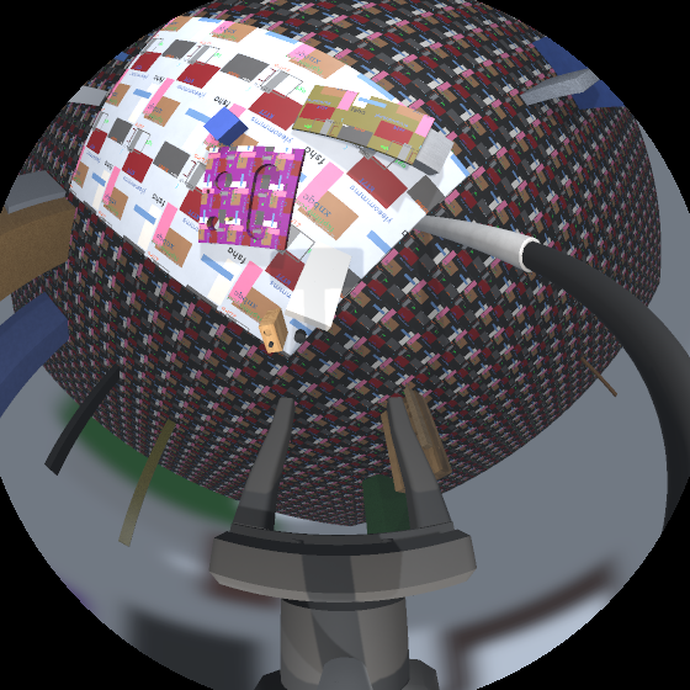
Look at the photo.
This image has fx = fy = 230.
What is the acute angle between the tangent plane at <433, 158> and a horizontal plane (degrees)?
1
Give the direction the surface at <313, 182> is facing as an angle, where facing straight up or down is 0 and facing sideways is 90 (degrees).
0
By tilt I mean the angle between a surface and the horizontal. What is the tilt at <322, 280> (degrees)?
54
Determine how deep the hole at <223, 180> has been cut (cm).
1.1
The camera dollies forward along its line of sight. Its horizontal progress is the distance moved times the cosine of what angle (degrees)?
57
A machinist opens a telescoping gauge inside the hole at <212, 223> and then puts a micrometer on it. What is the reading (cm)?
2.9
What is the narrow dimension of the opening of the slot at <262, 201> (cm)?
4.8
